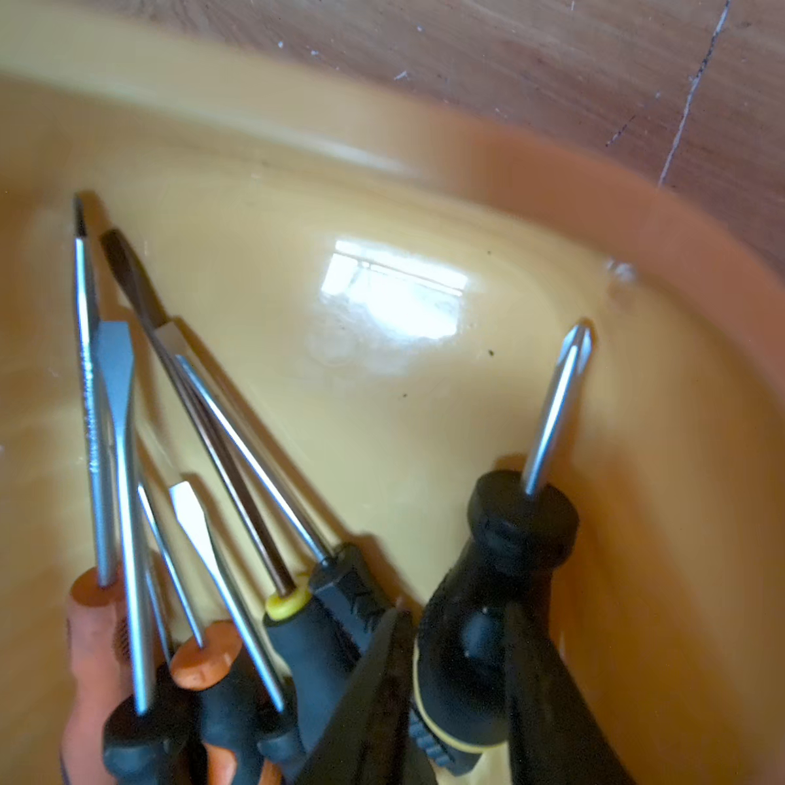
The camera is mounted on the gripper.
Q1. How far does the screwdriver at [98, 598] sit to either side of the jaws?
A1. Left 4.2 in

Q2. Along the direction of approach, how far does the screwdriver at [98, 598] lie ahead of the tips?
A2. 1.0 in

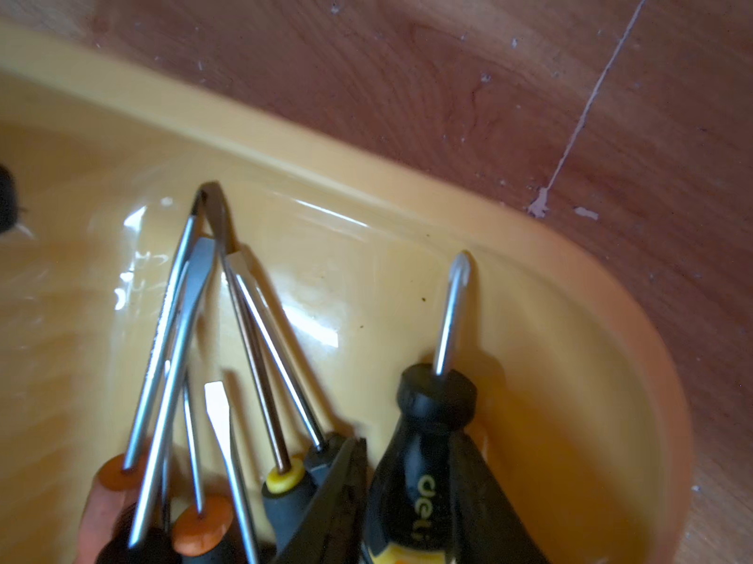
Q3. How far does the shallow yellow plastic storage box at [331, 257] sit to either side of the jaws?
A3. Left 1.1 in

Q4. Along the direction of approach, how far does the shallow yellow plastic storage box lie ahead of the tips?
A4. 1.6 in

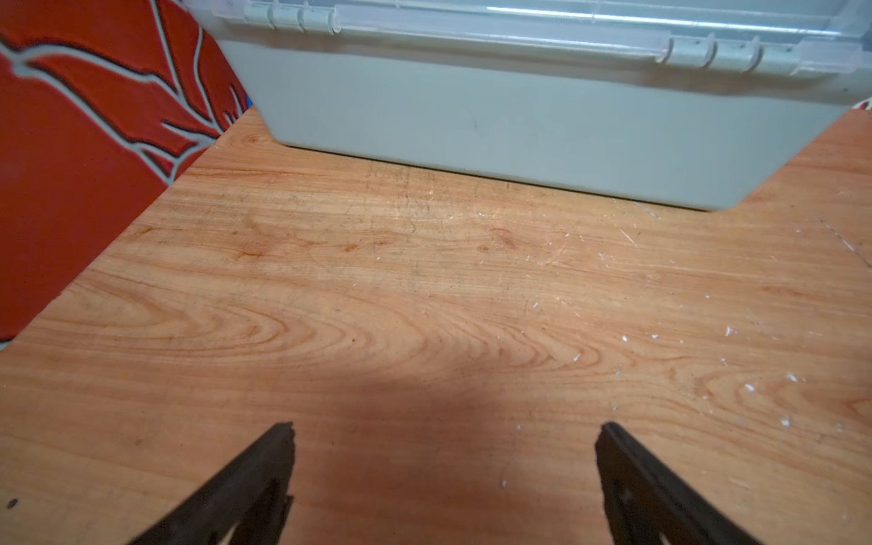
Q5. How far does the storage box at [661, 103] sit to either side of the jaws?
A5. Right 5.2 in

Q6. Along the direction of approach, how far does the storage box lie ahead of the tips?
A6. 5.5 in

